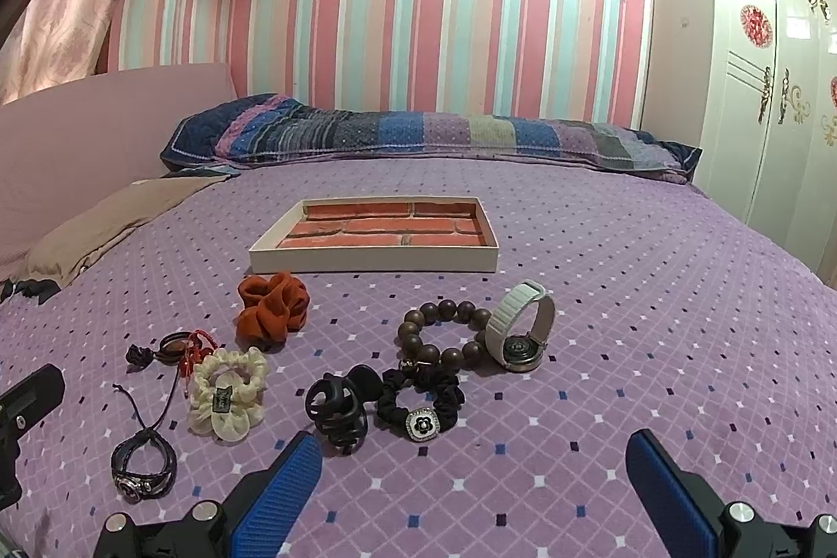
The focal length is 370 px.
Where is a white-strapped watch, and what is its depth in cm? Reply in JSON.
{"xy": [518, 353], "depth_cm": 32.1}
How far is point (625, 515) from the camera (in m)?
0.210
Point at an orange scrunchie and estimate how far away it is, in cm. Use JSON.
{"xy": [277, 305], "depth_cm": 29.3}
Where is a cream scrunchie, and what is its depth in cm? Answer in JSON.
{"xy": [233, 415], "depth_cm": 23.5}
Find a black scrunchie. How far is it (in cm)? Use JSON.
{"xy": [435, 380], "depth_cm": 28.1}
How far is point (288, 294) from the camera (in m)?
0.303
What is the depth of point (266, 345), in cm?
31.4
